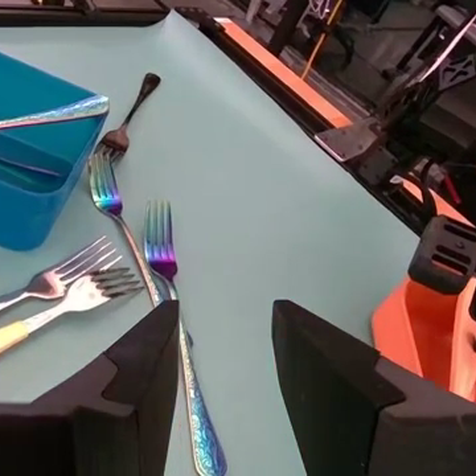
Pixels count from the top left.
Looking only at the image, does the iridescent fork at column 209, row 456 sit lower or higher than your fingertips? lower
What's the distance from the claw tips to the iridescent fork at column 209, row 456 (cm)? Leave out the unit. 18.1
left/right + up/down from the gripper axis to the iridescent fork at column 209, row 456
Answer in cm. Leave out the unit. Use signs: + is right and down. [0.4, 15.2]
